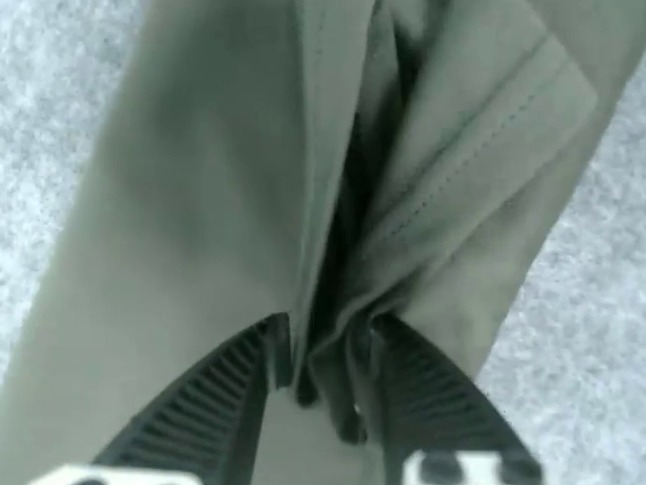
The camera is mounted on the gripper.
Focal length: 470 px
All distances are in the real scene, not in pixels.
The point at (209, 316) and the point at (302, 196) are 47 millimetres apart.
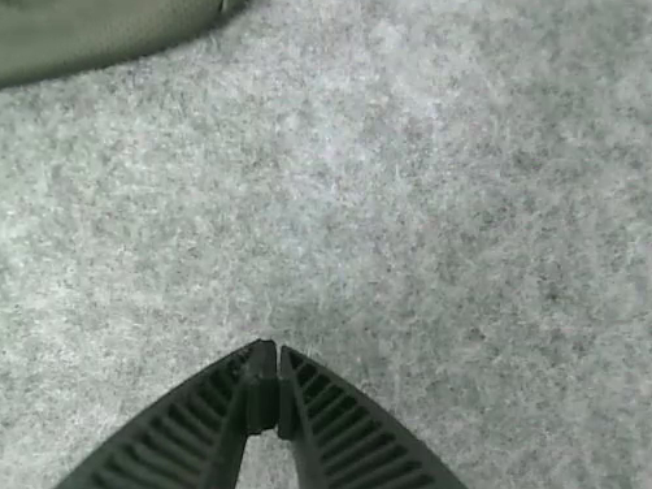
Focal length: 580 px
The point at (251, 53) and the point at (377, 208) are 50 millimetres apart.
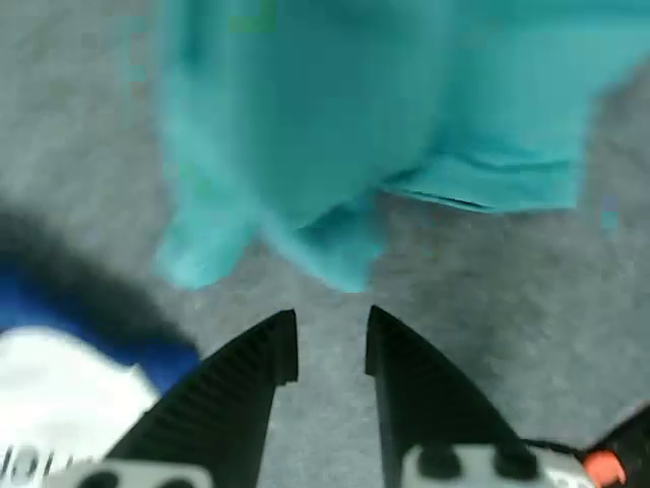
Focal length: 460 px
The point at (426, 58) and the point at (273, 324) are 130 millimetres apart.
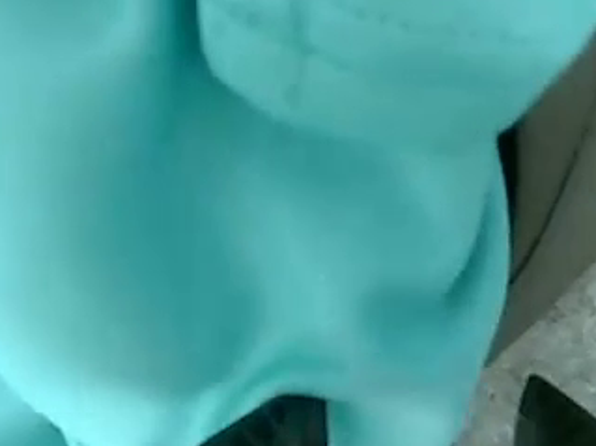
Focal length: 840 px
The point at (307, 282) and the point at (322, 90) are 30 millimetres apart.
